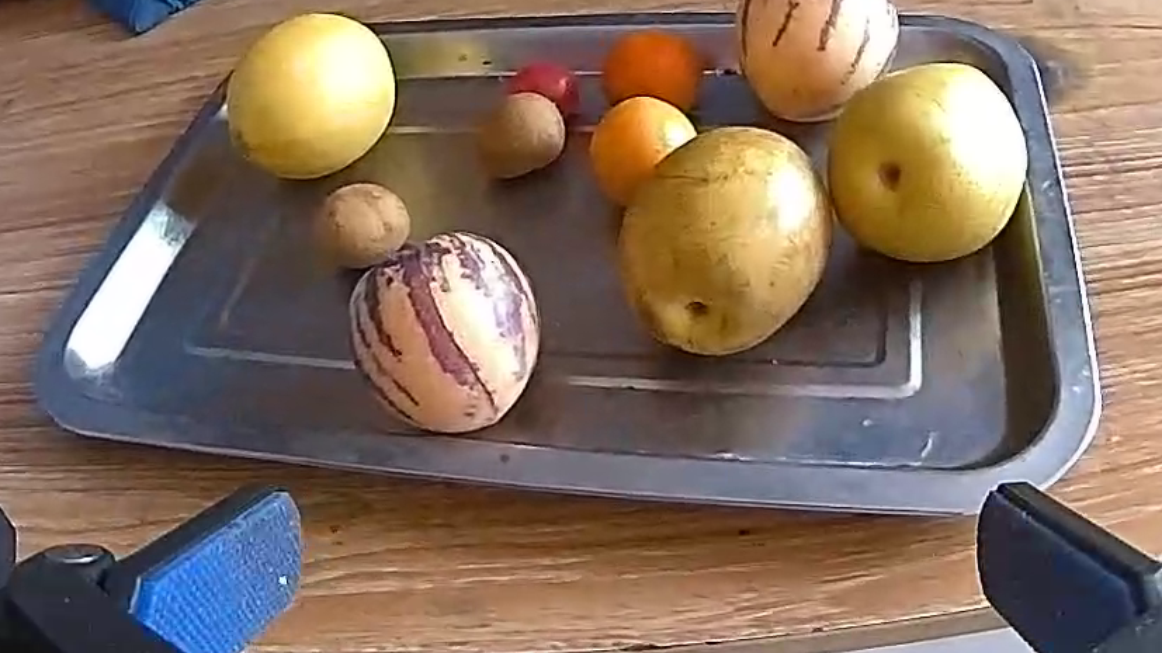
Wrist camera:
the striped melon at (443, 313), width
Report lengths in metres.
0.045 metres wide.

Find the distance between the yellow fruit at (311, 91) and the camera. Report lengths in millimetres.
Its depth is about 329 millimetres.

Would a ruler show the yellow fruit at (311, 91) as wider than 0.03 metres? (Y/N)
Y

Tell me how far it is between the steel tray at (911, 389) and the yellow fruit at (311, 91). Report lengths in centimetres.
20.8 centimetres

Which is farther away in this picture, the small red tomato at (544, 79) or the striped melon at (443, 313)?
the small red tomato

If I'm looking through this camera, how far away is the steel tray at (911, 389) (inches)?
That's 10.3 inches.

